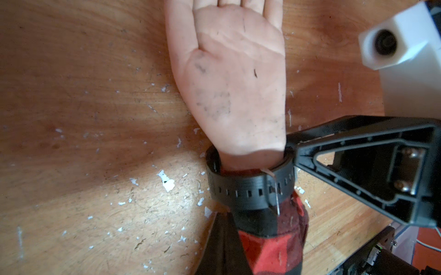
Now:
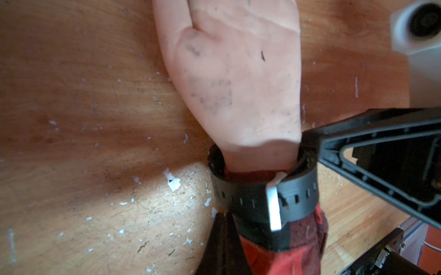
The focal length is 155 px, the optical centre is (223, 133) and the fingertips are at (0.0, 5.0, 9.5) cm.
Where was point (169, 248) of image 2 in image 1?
[164, 245]
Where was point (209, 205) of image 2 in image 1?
[201, 204]
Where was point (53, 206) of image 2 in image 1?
[58, 205]
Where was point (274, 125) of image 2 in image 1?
[264, 131]
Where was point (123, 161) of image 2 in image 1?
[122, 164]
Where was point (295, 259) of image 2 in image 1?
[282, 245]
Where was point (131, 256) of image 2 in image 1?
[129, 253]
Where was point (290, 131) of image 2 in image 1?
[277, 136]
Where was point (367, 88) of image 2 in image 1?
[350, 93]
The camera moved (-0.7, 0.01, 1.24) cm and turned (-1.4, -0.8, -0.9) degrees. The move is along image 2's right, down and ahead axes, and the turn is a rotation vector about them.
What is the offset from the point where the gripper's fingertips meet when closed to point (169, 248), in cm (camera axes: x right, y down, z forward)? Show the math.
Match in image 1: (164, 245)
Lens distortion: small
Without the rotation = (164, 245) rotated by (1.4, 0.8, 0.9) degrees = (166, 238)
Parallax in y = 238 - 248 = -10 px
Pixels from centre = 238 - 133 = 105 px
Depth = (focal length · move down - pixels from centre · move ahead) / parallax = (155 · 0.01 - 105 · 1.24) / (-10) = (1.55 - 130.2) / (-10) = -128.65 / (-10) = 12.9 cm
Right of the camera ≈ -4.5 cm
Down from the camera ≈ 9.1 cm
From the fingertips = (right, down, depth) - fingertips = (-4.5, 9.1, 12.9) - (0.0, 5.0, 9.5) = (-4.5, 4.1, 3.4) cm
Between the fingers? no
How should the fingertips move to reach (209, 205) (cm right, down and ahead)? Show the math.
Match in image 1: (201, 204)
Lens distortion: small
Without the rotation = (201, 204) rotated by (1.4, 0.8, 0.9) degrees = (202, 199)
Parallax in x = 202 - 209 = -7 px, too small to triangulate
Estimated depth ≈ 14.1 cm
Right of the camera ≈ -1.3 cm
Down from the camera ≈ 6.2 cm
From the fingertips = (right, down, depth) - fingertips = (-1.3, 6.2, 14.1) - (0.0, 5.0, 9.5) = (-1.3, 1.2, 4.6) cm
Between the fingers? no
